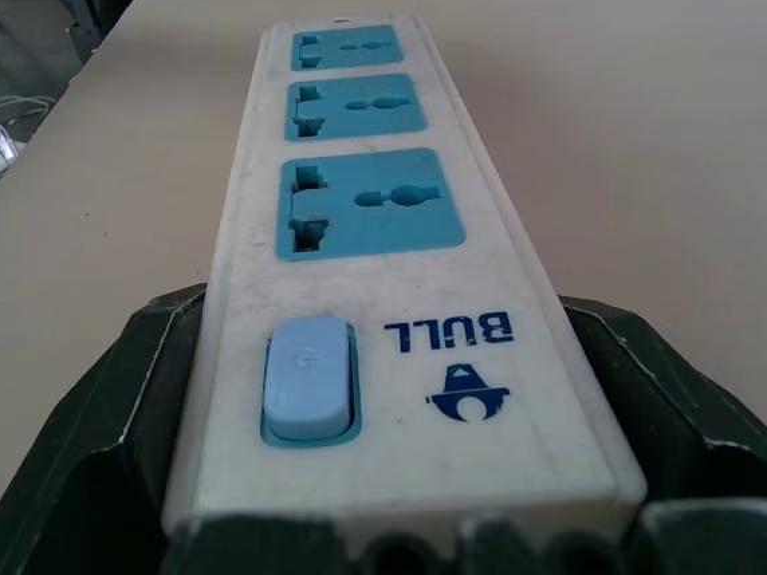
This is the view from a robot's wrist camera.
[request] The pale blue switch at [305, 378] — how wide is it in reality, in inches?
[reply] about 0.4 inches
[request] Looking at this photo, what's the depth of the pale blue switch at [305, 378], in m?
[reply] about 0.066 meters
